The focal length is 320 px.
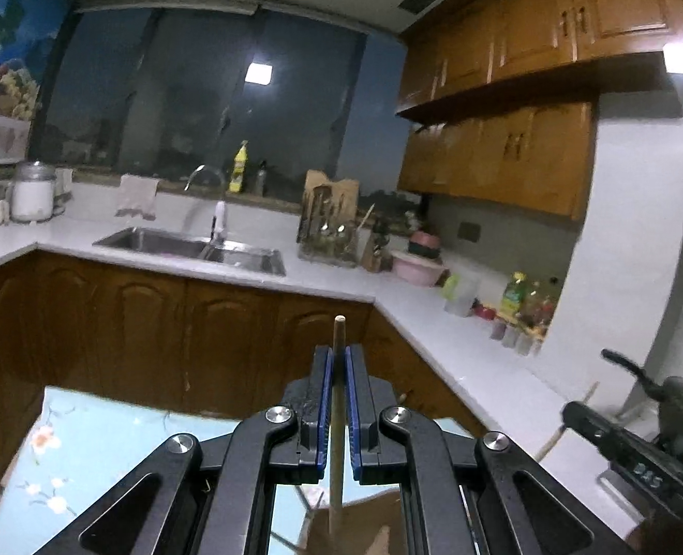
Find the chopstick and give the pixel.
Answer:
(335, 450)

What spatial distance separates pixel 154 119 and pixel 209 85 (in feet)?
1.223

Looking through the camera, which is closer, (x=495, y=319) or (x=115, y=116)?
(x=495, y=319)

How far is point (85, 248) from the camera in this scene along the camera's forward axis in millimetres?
928

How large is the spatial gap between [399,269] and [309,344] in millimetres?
649

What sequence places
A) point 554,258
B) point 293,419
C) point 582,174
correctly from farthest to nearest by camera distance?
point 554,258, point 582,174, point 293,419

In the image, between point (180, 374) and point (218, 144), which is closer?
point (180, 374)

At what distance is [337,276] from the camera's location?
4.627 feet

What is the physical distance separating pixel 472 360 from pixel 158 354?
3.694ft

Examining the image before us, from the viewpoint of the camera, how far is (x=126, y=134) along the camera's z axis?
1396 mm

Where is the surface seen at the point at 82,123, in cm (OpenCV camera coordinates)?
(-155.9, -92.1, 127.2)

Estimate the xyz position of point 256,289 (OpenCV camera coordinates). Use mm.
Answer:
(-306, 45, 1125)

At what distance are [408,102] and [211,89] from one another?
43.27 inches

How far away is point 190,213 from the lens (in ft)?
4.853

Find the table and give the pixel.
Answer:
(66,450)

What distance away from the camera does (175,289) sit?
1.044 meters

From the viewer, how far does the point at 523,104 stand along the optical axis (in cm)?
87.1

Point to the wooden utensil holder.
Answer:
(351,554)

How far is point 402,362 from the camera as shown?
968 millimetres

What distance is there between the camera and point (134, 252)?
1.038 m
